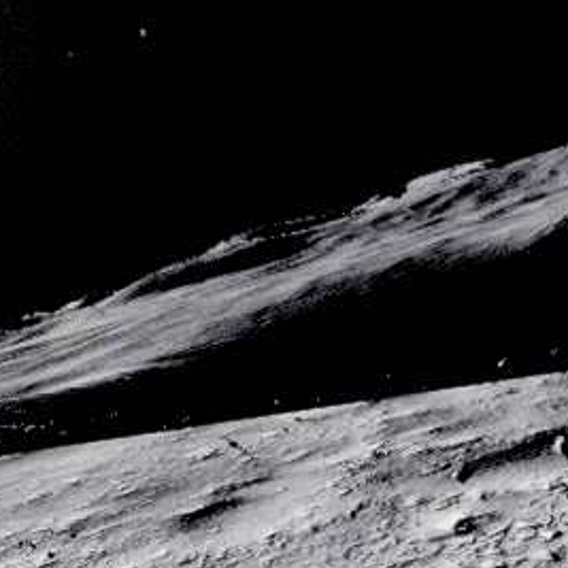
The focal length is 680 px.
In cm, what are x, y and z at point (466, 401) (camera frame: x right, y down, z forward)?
(103, 71, 401)

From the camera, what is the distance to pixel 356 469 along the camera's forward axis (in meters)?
2.90

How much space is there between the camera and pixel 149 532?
8.15ft

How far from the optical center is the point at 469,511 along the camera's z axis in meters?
2.03

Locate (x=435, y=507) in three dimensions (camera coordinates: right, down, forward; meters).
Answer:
(0.47, 0.72, 2.14)

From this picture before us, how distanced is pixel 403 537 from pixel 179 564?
0.70 metres

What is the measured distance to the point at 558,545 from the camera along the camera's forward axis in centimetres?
164

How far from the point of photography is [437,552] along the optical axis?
5.71 ft

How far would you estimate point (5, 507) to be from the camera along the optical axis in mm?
3500

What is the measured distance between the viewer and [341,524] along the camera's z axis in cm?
214

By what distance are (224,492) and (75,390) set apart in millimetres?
60100

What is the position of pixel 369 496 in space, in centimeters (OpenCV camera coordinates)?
(30, 78, 241)

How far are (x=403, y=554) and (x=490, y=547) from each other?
0.71ft

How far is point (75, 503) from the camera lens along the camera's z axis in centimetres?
332

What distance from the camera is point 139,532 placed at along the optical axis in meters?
2.52
